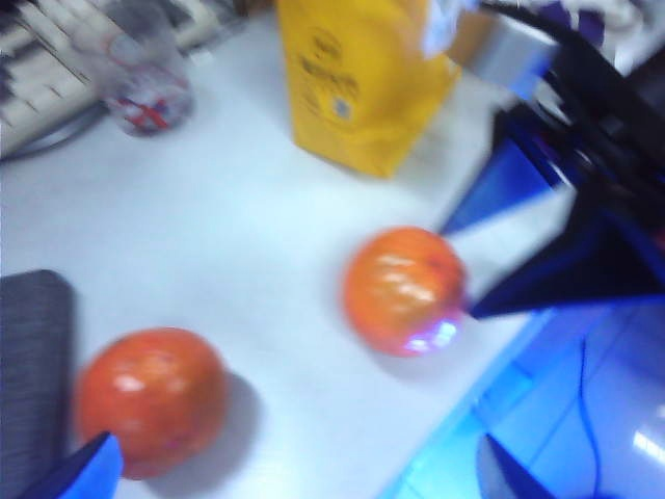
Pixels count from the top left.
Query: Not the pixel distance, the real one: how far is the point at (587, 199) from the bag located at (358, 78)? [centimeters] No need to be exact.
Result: ~18 cm
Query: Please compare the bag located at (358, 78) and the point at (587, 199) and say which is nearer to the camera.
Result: Should be the point at (587, 199).
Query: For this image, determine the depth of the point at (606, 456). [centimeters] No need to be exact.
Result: 101 cm.
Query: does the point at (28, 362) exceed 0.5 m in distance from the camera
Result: No
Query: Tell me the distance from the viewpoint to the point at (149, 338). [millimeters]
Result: The point at (149, 338) sits about 249 mm away.
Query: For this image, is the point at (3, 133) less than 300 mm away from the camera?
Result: No
